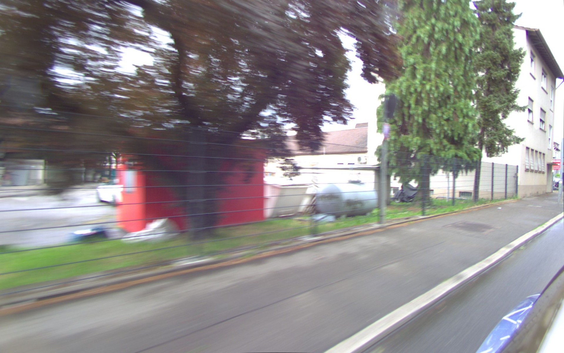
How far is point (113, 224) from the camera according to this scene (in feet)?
31.9

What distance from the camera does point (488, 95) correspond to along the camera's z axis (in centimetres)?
1503

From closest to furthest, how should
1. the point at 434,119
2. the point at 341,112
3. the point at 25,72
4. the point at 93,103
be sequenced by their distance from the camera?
the point at 25,72 < the point at 93,103 < the point at 341,112 < the point at 434,119

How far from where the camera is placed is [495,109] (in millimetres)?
14543

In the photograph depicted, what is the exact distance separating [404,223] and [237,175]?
4583 millimetres

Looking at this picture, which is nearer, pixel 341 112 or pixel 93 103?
pixel 93 103

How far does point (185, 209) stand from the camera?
6.37 meters

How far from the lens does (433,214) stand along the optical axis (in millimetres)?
9163

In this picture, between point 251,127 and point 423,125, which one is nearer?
point 251,127

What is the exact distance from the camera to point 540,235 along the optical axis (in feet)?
24.3

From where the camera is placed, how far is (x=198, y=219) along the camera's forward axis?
255 inches

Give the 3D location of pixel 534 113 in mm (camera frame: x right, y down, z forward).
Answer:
(16829, -3792, 19177)

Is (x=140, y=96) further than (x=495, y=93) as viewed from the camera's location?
No

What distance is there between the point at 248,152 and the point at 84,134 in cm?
410

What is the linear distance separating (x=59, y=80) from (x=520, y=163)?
21.8 m

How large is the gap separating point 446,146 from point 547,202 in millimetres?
7780

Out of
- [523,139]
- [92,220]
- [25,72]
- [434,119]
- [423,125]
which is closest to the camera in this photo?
[25,72]

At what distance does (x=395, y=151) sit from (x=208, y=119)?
10574mm

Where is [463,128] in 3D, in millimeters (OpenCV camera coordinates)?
(7390, -1719, 11641)

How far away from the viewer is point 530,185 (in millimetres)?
18654

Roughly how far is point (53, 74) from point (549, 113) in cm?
3007

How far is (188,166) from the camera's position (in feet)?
19.3

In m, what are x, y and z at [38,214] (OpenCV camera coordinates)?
(-9.02, 1.50, 10.99)
